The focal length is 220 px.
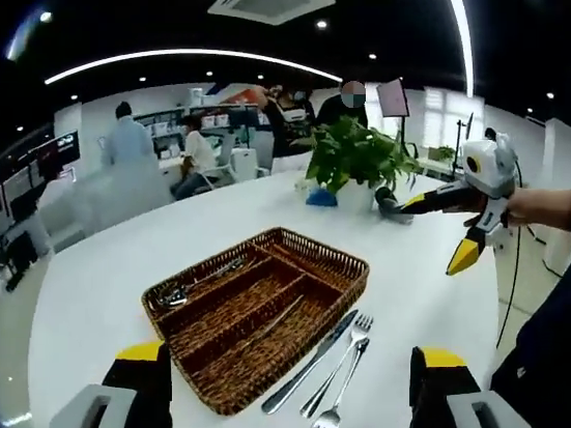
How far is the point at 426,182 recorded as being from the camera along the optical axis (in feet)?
4.042

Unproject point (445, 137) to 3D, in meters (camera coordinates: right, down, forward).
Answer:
(3.201, -1.692, 3.404)

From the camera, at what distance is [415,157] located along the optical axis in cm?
302.5

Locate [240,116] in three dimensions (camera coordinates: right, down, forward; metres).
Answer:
(-0.712, -1.572, 3.214)

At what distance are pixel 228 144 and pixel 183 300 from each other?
2016mm

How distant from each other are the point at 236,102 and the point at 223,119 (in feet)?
2.098

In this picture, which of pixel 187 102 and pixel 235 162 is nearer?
pixel 235 162

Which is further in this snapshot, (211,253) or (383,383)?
(211,253)

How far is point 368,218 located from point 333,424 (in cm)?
62.4

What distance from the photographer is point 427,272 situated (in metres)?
0.414

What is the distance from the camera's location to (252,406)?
0.187 meters

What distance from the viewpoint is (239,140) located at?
12.429 feet

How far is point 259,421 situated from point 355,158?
63.5 centimetres

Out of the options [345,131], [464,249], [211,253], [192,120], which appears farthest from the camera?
[192,120]

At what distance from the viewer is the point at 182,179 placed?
217.3 cm

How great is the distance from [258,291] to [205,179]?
73.64 inches

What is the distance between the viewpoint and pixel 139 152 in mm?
1682

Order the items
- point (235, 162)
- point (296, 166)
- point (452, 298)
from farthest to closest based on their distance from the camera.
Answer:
1. point (235, 162)
2. point (296, 166)
3. point (452, 298)

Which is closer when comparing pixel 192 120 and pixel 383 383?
pixel 383 383

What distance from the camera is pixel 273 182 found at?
1120 mm

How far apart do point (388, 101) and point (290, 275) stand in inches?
79.24

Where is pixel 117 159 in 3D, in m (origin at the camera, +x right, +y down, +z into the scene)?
(-1.517, -0.553, 1.513)

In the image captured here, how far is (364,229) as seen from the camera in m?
0.618
